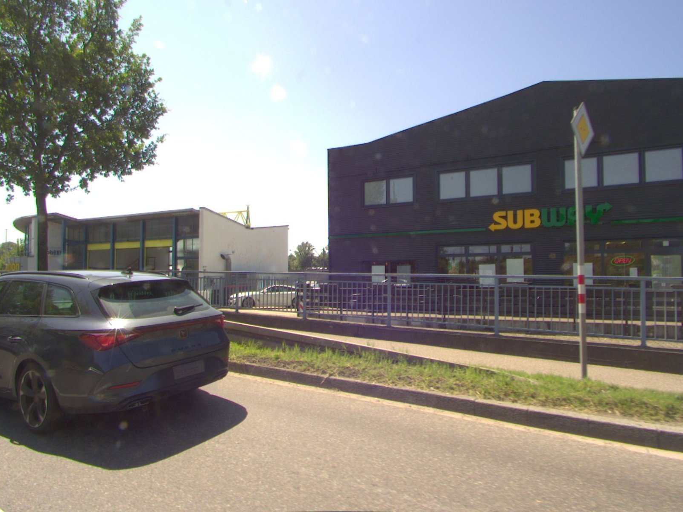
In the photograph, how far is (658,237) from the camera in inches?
544

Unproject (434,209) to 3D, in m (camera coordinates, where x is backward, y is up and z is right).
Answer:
(-17.07, 1.80, 3.78)

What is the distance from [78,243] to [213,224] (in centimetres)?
1291

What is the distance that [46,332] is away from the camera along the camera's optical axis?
377 centimetres

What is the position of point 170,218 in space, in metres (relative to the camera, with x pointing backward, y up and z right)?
(-29.27, 2.50, -11.92)

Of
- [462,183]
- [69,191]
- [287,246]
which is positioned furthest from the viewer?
[287,246]

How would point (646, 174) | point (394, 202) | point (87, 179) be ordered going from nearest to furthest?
point (87, 179), point (646, 174), point (394, 202)

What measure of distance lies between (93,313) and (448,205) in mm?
14848

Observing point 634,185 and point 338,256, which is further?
point 338,256

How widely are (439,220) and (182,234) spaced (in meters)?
19.1

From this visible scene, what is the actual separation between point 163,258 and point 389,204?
3182 cm

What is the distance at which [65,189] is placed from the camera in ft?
35.0

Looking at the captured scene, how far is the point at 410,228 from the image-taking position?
1748cm

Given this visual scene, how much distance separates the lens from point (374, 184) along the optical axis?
60.3 ft

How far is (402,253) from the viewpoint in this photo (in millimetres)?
17476

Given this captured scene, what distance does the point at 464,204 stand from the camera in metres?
16.6

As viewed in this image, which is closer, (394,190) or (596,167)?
(596,167)

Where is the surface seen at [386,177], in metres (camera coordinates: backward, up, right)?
(-17.99, 3.23, 1.95)

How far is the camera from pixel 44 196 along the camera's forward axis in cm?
1082

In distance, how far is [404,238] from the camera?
17527 mm

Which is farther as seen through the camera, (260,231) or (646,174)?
(260,231)

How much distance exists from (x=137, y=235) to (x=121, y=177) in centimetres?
2067

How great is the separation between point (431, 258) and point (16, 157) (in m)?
13.7
